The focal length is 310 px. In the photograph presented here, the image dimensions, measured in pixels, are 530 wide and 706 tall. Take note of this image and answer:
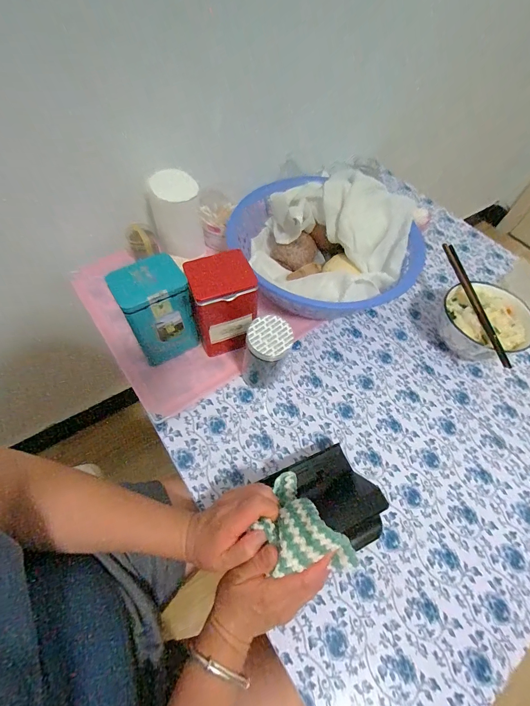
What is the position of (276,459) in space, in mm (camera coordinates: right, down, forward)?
(15, 145, 420)

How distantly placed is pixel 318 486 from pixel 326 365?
188 mm

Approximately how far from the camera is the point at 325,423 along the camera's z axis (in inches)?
17.66

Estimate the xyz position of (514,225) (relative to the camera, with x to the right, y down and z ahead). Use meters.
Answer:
(1.316, -0.671, 1.637)

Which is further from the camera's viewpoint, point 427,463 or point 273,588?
point 427,463

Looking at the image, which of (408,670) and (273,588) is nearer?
(273,588)

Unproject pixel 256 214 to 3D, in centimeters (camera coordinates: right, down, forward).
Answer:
(-1.5, -24.9, 55.9)

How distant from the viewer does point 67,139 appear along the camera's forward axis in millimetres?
377

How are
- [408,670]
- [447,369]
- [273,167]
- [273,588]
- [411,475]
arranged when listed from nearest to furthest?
[273,588]
[408,670]
[411,475]
[447,369]
[273,167]

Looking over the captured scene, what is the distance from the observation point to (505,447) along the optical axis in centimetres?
44.9

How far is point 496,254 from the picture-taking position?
0.67 metres

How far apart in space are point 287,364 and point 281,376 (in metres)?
0.02

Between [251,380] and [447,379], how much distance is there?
31.6 cm

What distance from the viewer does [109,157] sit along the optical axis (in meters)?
0.44

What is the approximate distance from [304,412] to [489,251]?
57.5cm

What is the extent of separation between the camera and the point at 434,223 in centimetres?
69.8

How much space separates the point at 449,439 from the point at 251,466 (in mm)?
289

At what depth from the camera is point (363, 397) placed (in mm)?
472

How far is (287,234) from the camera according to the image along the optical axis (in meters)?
0.57

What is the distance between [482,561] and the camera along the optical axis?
1.229ft

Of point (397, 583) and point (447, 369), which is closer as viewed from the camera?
point (397, 583)

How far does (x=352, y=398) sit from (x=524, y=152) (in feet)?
5.86

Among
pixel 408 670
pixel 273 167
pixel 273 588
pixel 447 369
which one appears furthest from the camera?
pixel 273 167
